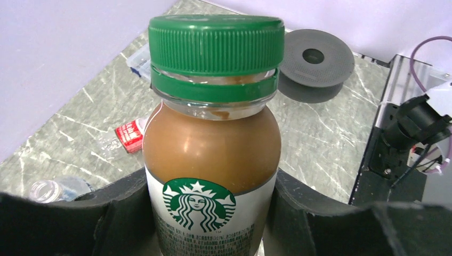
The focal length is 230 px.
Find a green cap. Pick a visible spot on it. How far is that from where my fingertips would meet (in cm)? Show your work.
Where the fingertips would meet: at (215, 156), depth ~ 14.9 cm
Green cap: at (206, 45), depth ~ 5.3 cm
Ahead = object depth - fingertip depth = 5.3 - 14.9 = -9.6 cm
Right of the fingertips ~ 0.2 cm
Down from the fingertips ~ -3.7 cm
Distance = sqrt(ahead**2 + right**2 + down**2) = sqrt((-9.6)**2 + 0.2**2 + (-3.7)**2) = 10.3 cm
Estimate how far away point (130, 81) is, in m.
0.62
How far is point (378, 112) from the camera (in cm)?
57.0
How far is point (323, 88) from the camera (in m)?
0.58
